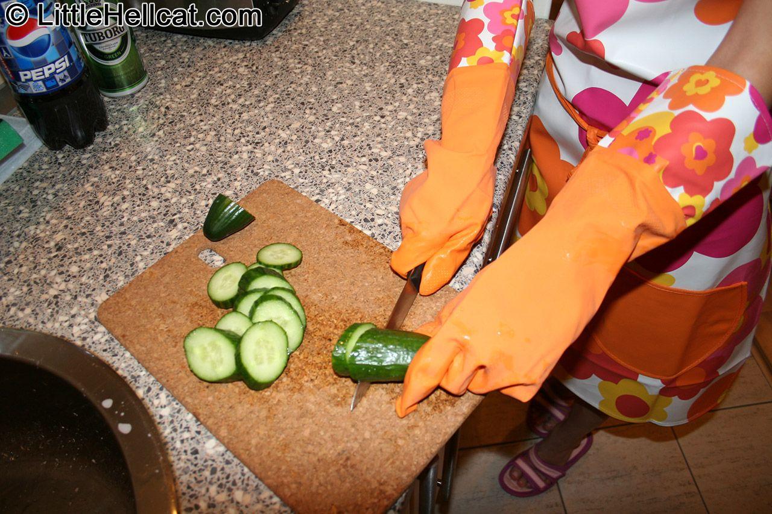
Prompt: Camera-to-spot at pixel x=332, y=434 range in cm? Format: JSON
Response: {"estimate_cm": 67.3}

Prompt: i need the depth for the apron pocket seen at x=666, y=323
Answer in cm. Format: JSON
Response: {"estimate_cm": 85.3}

Prompt: How much deeper does the purple sandal seen at x=538, y=470 sit in the image than the kitchen knife seen at x=396, y=319 in cm? Format: JSON
Response: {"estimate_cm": 53.4}

Prompt: Work out how far the cucumber piece seen at x=383, y=355 is from the camera's viewpoint. Answer in cm. Format: JSON
Response: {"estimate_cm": 66.9}

